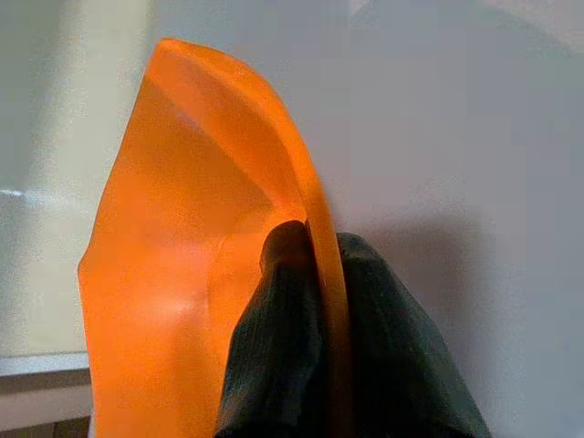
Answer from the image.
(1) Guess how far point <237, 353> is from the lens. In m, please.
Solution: About 0.061 m from the camera.
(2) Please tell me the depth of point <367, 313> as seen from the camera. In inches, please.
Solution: I'd say 2.4 in.
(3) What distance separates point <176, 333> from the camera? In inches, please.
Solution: Point <176, 333> sits about 7.4 in away.
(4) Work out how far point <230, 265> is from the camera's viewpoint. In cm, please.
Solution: Somewhere near 16.6 cm.
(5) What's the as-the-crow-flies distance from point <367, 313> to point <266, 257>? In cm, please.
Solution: About 2.4 cm apart.
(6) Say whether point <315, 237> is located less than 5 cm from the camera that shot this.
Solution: No.
